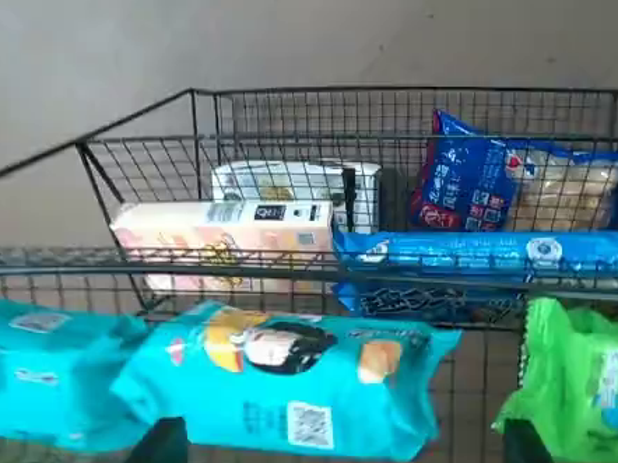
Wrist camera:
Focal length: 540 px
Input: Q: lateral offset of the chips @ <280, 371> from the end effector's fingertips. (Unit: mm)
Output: Estimate: 24 mm left.
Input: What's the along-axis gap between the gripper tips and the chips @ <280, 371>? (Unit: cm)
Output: Still 2.0 cm.
